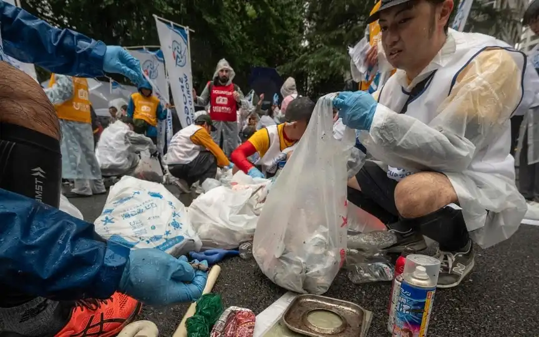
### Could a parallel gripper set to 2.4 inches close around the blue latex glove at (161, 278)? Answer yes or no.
No

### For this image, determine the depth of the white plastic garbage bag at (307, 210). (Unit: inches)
Approximately 43.9 inches

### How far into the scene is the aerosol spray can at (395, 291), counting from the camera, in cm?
Approximately 91.3 centimetres

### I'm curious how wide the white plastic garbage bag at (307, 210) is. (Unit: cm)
Approximately 23.8 centimetres

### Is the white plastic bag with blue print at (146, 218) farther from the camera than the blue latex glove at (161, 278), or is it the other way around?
The white plastic bag with blue print

